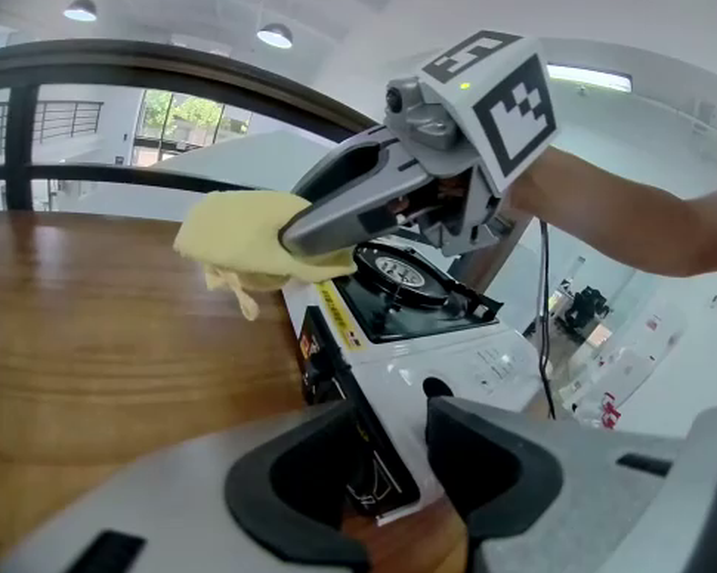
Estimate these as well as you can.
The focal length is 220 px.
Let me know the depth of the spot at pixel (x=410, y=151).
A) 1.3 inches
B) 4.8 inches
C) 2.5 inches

B)

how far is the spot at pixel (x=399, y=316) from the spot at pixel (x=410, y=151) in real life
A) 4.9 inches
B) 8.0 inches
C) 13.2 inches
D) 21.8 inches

A)

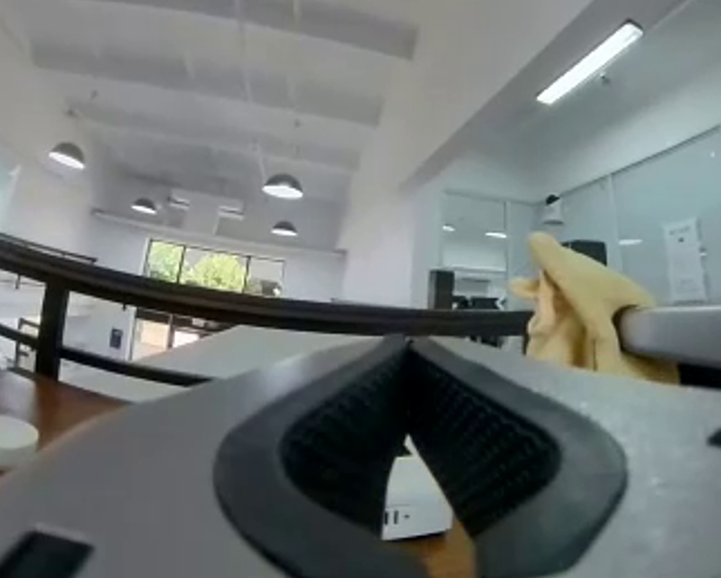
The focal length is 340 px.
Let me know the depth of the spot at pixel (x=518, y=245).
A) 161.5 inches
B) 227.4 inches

A)

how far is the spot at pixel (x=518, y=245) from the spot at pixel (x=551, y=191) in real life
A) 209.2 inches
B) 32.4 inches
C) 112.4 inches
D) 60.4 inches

B)

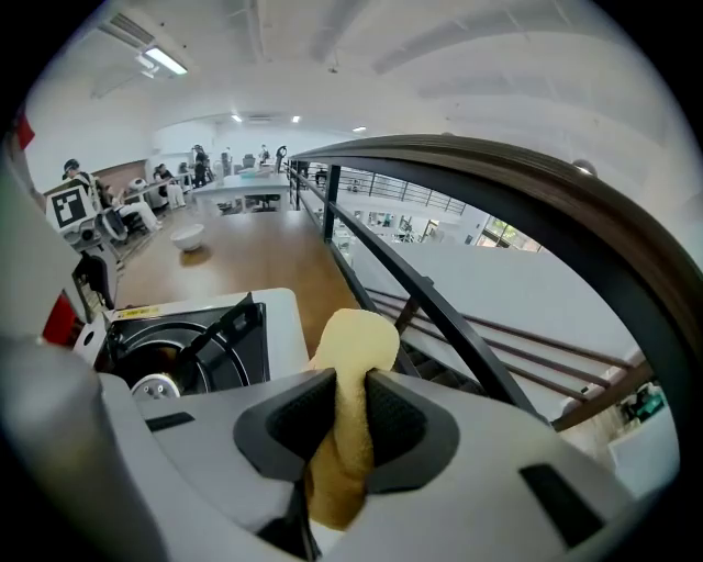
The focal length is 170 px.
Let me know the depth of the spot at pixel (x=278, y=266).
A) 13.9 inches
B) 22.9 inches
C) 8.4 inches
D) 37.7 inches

A)

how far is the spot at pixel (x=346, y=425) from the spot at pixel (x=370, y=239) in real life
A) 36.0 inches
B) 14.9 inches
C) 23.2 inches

B)

